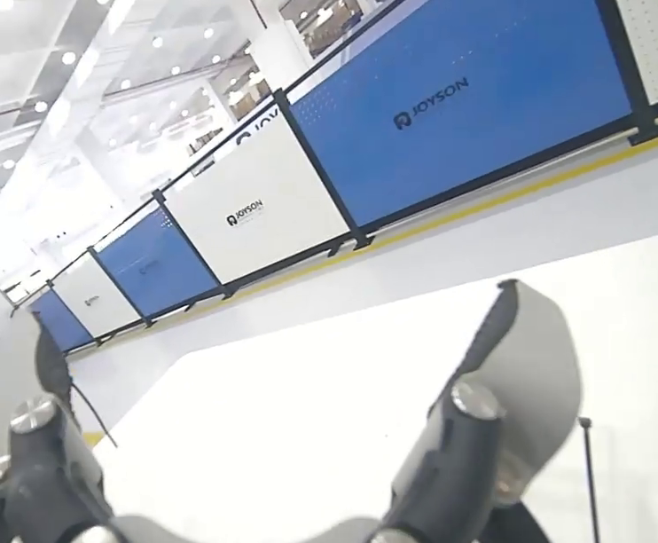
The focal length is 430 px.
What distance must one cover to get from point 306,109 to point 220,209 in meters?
0.95

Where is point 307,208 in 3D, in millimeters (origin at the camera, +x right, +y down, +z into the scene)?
(-157, -404, 2687)

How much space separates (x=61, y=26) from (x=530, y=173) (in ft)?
24.26

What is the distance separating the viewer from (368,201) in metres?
2.57

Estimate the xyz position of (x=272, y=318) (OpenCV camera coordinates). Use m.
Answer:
(-0.335, 0.278, 2.318)

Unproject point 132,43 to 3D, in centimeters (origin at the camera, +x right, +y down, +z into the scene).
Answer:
(-321.1, -371.0, 620.1)

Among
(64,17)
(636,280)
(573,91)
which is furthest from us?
(64,17)

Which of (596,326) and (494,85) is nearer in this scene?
(596,326)

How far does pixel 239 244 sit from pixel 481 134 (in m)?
1.68

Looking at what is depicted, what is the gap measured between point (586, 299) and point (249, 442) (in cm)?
35.0

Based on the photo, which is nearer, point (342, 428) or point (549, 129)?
point (342, 428)

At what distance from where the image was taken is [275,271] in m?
3.01

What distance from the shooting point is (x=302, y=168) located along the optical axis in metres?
2.56

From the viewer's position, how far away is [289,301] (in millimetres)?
2410

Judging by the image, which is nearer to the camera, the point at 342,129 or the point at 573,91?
the point at 573,91

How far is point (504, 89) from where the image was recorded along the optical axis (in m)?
2.11

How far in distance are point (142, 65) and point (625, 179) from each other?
690.0 cm

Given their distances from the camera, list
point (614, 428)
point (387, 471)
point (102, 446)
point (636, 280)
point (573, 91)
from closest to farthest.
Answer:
point (614, 428) → point (387, 471) → point (636, 280) → point (102, 446) → point (573, 91)

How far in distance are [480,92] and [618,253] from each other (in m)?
1.98

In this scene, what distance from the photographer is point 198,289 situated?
10.935ft

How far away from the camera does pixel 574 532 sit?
0.23m

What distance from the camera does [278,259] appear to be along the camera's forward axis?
2946mm

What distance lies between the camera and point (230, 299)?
9.798 feet
